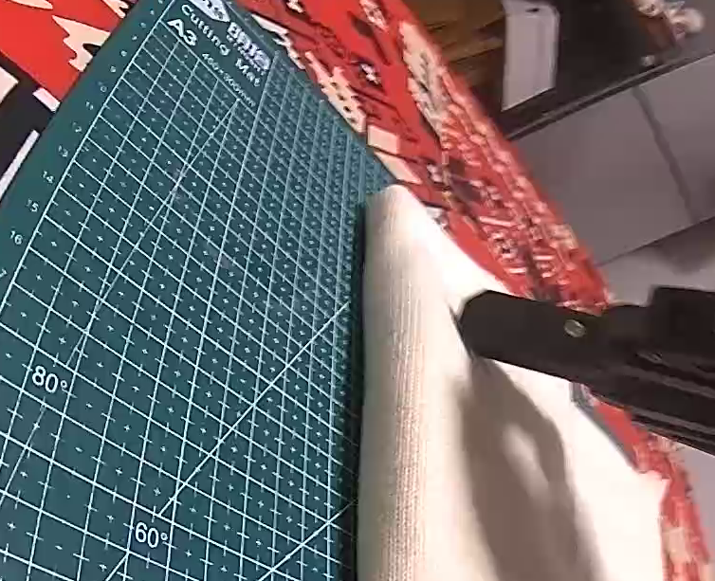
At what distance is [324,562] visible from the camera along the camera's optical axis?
0.169 meters

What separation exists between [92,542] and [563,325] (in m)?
0.147

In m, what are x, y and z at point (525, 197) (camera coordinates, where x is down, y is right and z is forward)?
(-0.081, 0.138, 0.583)

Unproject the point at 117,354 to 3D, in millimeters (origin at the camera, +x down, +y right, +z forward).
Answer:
(12, -52, 145)

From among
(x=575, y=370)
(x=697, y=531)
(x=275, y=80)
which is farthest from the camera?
(x=697, y=531)

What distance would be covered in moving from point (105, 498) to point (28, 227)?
0.192 ft

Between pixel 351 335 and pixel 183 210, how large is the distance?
0.074 metres

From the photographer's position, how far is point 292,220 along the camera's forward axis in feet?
0.768

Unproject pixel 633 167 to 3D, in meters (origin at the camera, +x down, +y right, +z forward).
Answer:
(-0.345, 0.700, 1.736)

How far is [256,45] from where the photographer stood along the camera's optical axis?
0.268 m

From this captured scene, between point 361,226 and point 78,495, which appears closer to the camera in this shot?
point 78,495

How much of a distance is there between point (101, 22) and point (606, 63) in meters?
1.677

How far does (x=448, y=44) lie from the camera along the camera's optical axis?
164.8 cm

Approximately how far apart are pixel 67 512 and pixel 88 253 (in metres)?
0.059

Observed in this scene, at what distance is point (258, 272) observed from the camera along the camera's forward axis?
0.668 ft

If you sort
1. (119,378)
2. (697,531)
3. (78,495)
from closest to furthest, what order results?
(78,495), (119,378), (697,531)

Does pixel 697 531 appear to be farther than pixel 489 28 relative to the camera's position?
No

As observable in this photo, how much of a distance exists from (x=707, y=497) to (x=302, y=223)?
1513mm

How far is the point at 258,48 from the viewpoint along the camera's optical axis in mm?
268

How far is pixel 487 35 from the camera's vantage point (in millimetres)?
1618

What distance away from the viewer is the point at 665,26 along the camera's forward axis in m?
1.564

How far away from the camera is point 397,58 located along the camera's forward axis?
44.0 centimetres

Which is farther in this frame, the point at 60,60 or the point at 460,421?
the point at 460,421
